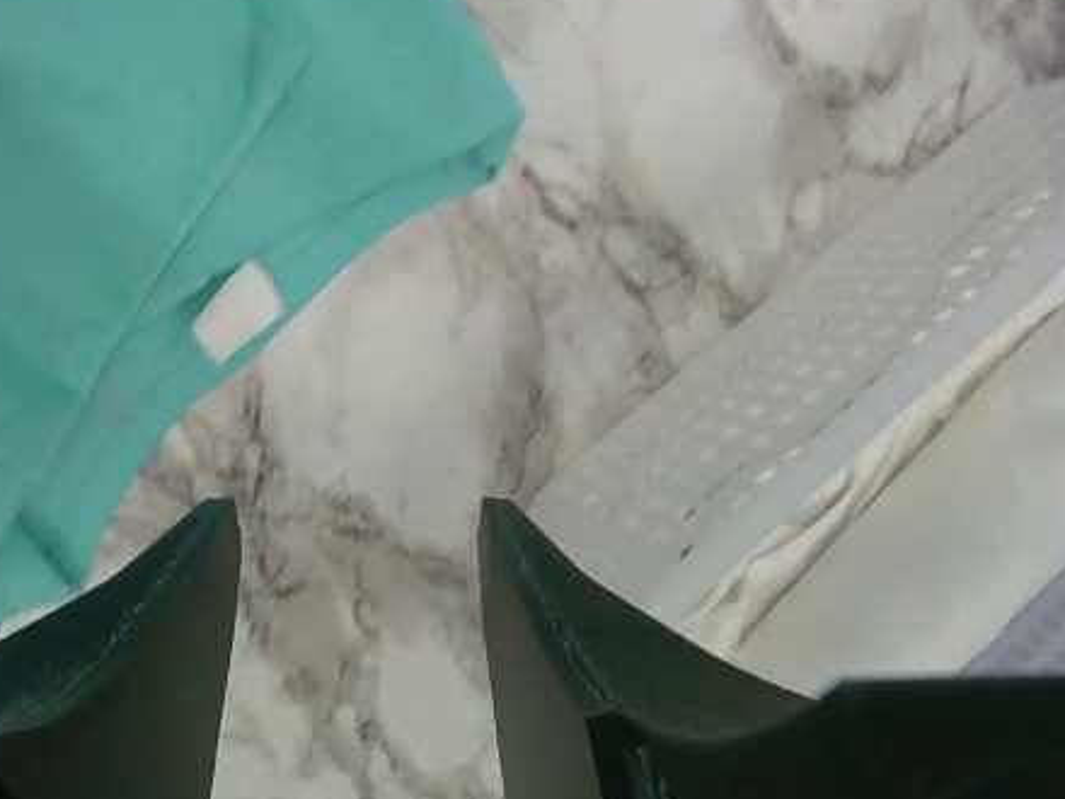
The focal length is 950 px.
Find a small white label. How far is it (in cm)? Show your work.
Location: (248, 303)
Endpoints: (198, 342), (271, 282)
Span in the image = sqrt((271 - 198)^2 + (342 - 282)^2) = 94 px
Real span: about 2.7 cm
Distance from the camera = focal length * real span / span in the image = 950 * 2.7 / 94 = 27.3 cm
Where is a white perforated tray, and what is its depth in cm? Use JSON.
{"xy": [661, 509], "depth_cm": 27.2}
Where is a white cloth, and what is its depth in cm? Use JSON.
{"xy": [1049, 451], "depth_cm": 37.7}
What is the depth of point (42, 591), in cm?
27.6
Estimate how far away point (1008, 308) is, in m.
0.26
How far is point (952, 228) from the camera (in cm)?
30.4
